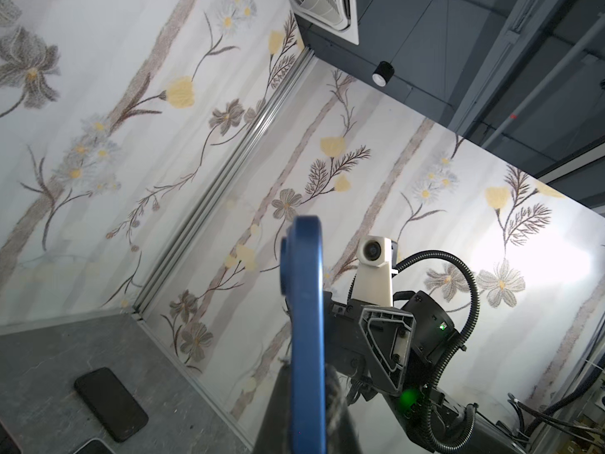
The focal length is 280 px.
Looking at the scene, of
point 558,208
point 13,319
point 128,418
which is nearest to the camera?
point 128,418

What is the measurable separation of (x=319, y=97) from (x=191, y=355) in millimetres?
847

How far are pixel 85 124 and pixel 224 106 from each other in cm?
34.1

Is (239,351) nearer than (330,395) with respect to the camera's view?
No

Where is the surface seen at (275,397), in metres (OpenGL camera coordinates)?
(-0.007, -0.042, -0.077)

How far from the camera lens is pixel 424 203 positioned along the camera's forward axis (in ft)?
2.51

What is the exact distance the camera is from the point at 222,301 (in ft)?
2.86

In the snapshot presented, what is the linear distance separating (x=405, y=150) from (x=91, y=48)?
733 mm

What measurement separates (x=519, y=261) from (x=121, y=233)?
1.02m

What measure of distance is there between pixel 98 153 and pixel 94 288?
364 mm

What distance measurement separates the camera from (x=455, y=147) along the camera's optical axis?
0.76 metres

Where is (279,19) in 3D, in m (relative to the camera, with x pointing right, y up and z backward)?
(-0.063, 0.536, -0.751)

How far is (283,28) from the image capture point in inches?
30.75

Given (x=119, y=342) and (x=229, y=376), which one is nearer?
(x=119, y=342)

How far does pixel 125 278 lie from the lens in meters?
0.83

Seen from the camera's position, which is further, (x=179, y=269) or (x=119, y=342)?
(x=179, y=269)

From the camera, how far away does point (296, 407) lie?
0.209 feet

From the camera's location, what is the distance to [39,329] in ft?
2.03

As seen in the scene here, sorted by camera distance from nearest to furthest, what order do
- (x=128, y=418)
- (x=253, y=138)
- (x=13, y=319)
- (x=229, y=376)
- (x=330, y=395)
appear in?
(x=330, y=395) < (x=128, y=418) < (x=13, y=319) < (x=229, y=376) < (x=253, y=138)

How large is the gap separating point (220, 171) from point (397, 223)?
0.57m

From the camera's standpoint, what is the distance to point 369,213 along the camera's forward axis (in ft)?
2.62

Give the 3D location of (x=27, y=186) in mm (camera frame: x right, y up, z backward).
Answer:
(-486, 68, -505)

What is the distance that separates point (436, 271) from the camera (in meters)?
0.74
